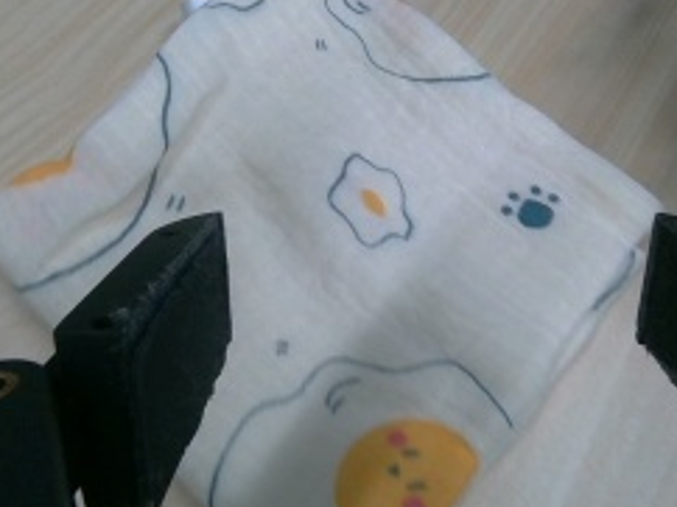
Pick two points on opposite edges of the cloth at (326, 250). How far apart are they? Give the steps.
Physical size ≈ 14.6 cm
Opposite edges: (146, 70), (514, 439)
Apparent size = sqrt((514 - 146)^2 + (439 - 70)^2) = 521 px
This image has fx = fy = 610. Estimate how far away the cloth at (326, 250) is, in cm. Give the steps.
Depth = focal length * physical size / apparent size = 610 * 14.6 / 521 = 17.1 cm
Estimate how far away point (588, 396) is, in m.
0.18
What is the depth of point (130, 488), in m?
0.07
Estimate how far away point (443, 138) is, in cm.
19.2
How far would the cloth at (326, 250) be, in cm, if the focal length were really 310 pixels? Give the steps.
Depth = focal length * physical size / apparent size = 310 * 14.6 / 521 = 8.7 cm
